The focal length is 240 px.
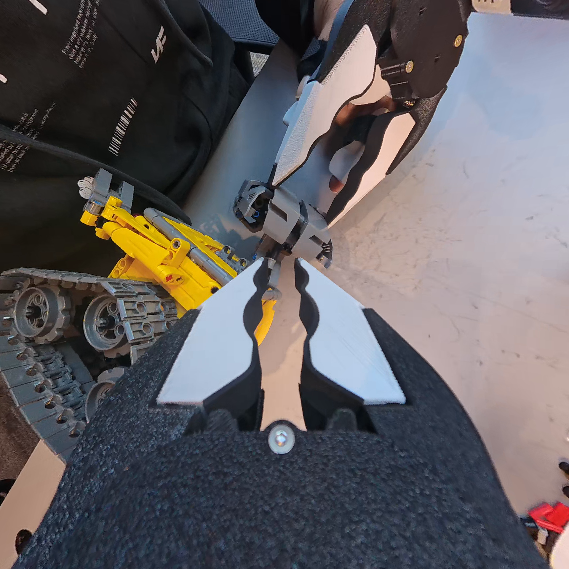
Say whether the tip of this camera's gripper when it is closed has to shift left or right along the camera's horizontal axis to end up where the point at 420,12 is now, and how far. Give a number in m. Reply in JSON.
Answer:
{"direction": "right", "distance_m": 0.082}

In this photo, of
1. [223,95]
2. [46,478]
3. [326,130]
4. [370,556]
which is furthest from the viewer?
[46,478]

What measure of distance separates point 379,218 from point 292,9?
24.5 centimetres

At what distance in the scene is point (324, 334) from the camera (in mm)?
83

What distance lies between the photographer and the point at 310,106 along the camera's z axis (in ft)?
0.478

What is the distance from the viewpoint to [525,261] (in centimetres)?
20.0

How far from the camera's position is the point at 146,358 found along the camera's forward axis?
7.4 centimetres

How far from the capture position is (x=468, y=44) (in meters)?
0.226

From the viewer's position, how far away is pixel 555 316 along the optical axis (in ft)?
0.628

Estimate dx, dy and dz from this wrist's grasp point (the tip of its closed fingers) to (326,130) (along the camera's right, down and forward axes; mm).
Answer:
(27, -86, 3)

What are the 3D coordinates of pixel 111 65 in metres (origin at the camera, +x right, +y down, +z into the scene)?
(-0.137, -0.173, 0.189)

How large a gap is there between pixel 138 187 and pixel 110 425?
0.754ft

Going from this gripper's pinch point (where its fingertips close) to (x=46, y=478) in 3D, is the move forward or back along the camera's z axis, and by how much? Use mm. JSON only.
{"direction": "forward", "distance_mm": 155}

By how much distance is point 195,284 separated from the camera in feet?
0.460

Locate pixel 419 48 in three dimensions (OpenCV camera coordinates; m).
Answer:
(0.086, -0.150, 0.152)

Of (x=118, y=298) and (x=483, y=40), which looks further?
(x=483, y=40)

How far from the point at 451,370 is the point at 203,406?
0.223 metres

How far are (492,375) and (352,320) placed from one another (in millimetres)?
194

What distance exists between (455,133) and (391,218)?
96 millimetres

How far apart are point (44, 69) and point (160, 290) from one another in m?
0.176

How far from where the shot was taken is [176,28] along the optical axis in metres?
0.212

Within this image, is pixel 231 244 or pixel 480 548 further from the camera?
pixel 231 244

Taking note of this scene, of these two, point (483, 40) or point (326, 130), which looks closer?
point (326, 130)

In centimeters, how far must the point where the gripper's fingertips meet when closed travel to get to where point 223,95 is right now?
23.3

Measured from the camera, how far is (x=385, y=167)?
0.191 meters

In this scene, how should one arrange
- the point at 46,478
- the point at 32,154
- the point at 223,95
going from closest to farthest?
1. the point at 32,154
2. the point at 223,95
3. the point at 46,478

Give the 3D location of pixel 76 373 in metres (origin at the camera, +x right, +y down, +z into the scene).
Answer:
(-0.139, 0.059, 0.159)
